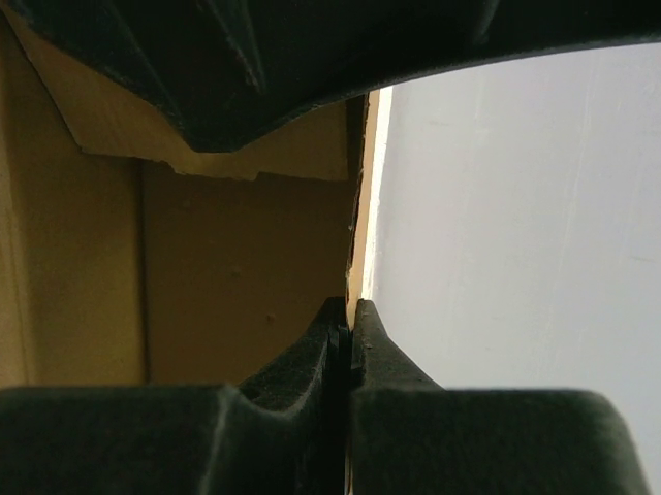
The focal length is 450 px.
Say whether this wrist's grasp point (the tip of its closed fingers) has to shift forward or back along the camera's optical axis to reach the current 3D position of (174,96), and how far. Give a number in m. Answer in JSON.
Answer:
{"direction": "back", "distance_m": 0.053}

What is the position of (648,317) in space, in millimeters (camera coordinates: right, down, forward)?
(388, 85, 512)

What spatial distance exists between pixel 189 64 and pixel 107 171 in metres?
0.101

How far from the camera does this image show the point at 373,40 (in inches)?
3.16

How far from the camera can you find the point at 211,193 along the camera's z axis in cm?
18.4

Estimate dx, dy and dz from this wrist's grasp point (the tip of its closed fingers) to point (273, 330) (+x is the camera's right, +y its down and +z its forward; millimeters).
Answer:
(-31, 14, 37)

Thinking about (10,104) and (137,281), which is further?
(137,281)

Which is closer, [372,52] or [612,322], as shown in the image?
[372,52]

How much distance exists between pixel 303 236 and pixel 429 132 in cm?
44.1

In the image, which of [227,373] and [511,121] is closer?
[227,373]

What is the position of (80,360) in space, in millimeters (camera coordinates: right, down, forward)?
(-91, 41, 171)

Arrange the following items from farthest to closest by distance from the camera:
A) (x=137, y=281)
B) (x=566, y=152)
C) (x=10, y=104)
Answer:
(x=566, y=152) > (x=137, y=281) > (x=10, y=104)

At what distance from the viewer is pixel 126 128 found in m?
0.153

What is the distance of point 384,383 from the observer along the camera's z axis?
77mm

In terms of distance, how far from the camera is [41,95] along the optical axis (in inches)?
5.55

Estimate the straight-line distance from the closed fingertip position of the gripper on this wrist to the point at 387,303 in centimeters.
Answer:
49.3

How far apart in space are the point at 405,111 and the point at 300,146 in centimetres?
45.0

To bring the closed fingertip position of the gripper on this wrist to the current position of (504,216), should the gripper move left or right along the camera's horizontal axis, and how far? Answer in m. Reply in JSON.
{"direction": "right", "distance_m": 0.213}

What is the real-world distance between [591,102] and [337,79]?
1.705ft

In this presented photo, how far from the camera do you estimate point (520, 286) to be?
561 millimetres

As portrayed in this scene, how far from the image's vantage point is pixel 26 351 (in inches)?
5.89

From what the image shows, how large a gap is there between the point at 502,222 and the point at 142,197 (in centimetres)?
46.9

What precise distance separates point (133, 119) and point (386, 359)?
4.54 inches

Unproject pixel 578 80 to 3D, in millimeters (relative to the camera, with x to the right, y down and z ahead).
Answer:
(287, -193, 492)

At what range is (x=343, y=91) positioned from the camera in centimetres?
9.0

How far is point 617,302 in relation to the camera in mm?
523

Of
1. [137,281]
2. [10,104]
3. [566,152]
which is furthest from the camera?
[566,152]
